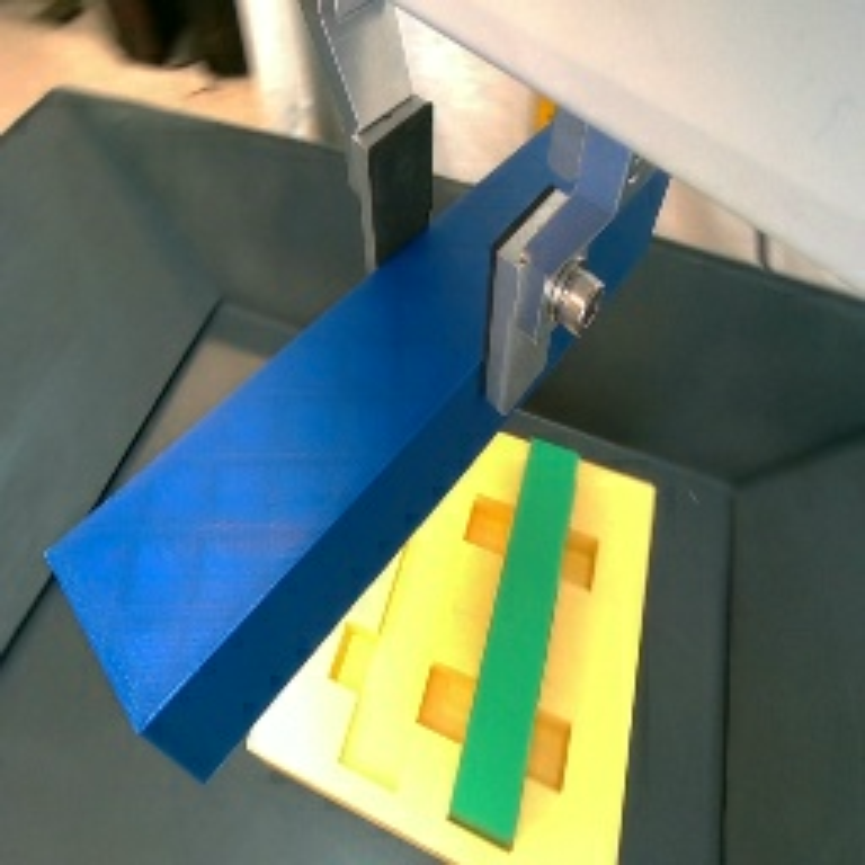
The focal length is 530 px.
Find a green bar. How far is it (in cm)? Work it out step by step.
Pixel: (488, 795)
Opposite edges: (487, 637), (547, 649)
Span in pixels = √((547 - 487)² + (649 - 637)²) = 61 px
Actual span ≈ 3.7 cm
Depth = focal length · actual span / span in pixels = 530 · 3.7 / 61 = 32.1 cm
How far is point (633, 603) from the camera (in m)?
0.367
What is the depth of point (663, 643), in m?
0.409
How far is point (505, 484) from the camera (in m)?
0.412
